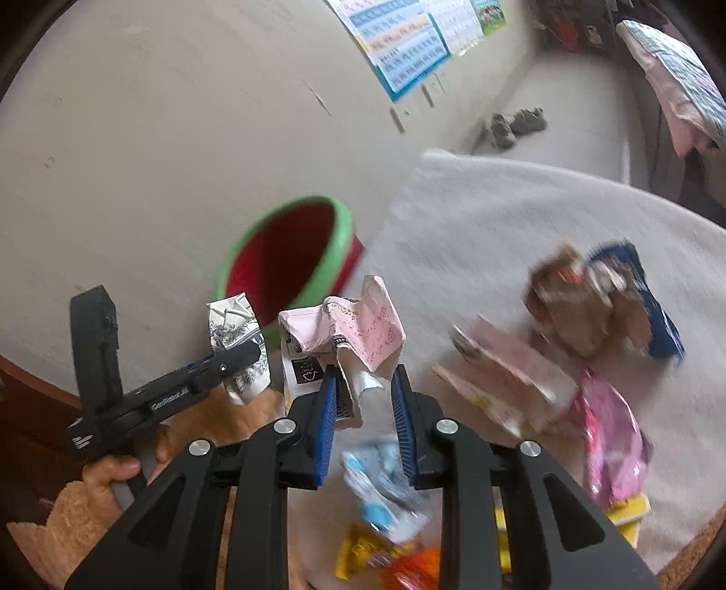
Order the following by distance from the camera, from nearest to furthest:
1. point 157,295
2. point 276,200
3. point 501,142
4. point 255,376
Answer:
point 255,376, point 157,295, point 276,200, point 501,142

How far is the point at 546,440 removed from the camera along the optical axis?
167 millimetres

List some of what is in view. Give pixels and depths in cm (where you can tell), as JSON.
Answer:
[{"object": "bright pink packet", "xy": [612, 444]}, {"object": "crumpled pink wrapper", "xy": [358, 331]}, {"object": "brown crumpled paper bag", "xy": [585, 313], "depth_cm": 13.8}, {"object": "light blue wrapper", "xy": [381, 490], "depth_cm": 17.6}, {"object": "pink carton", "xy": [512, 372], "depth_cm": 16.5}]

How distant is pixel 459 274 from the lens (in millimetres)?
265

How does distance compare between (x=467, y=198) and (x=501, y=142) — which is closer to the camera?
(x=467, y=198)

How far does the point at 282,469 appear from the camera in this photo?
6.6cm

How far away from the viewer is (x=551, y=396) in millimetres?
140

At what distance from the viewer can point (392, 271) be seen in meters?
0.30

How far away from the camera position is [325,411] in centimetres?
9.2

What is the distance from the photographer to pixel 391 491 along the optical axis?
0.17 m

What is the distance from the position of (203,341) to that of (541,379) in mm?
624

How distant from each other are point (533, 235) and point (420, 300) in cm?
13.9

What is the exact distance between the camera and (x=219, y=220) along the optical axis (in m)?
0.47

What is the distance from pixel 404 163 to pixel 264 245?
1.670 feet

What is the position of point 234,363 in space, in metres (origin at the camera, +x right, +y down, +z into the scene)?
(-0.103, 0.045, 0.203)

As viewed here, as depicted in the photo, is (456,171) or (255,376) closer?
(255,376)

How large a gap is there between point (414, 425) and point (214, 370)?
0.519 feet

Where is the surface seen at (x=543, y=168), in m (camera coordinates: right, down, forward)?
(0.221, -0.170, 0.260)
